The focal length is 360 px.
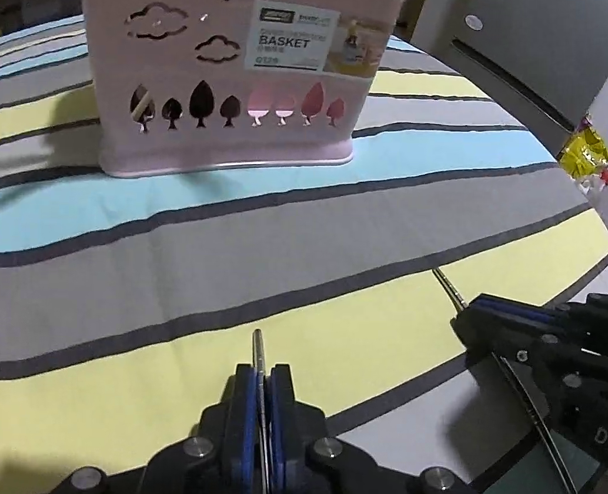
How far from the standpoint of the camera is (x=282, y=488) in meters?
0.066

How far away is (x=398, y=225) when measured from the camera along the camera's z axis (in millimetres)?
183

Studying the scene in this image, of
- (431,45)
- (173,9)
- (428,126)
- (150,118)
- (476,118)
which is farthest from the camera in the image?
(431,45)

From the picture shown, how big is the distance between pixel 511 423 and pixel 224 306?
137mm

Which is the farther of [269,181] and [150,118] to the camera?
[269,181]

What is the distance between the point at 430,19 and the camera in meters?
2.413

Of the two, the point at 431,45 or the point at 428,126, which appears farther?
the point at 431,45

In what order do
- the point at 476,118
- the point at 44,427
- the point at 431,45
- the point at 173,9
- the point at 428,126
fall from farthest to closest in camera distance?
1. the point at 431,45
2. the point at 476,118
3. the point at 428,126
4. the point at 173,9
5. the point at 44,427

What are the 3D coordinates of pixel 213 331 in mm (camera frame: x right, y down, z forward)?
(-33, 31, 125)

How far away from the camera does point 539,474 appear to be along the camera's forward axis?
0.380 feet

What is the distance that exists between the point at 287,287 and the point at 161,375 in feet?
0.197

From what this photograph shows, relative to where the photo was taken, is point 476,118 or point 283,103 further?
point 476,118

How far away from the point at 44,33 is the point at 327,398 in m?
0.482

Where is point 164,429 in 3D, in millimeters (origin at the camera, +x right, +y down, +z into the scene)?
(-44, 59, 100)

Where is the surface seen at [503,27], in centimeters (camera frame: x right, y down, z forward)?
(62.3, -67.7, 83.0)

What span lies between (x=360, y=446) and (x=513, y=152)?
0.911ft

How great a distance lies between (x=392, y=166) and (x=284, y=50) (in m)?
0.101

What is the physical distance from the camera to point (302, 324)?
0.136 metres

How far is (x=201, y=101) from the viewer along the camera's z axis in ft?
0.499

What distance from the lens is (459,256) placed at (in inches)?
7.16

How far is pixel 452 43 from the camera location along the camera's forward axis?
0.984 m

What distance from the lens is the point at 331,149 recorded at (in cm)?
19.9

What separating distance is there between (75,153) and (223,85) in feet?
0.298
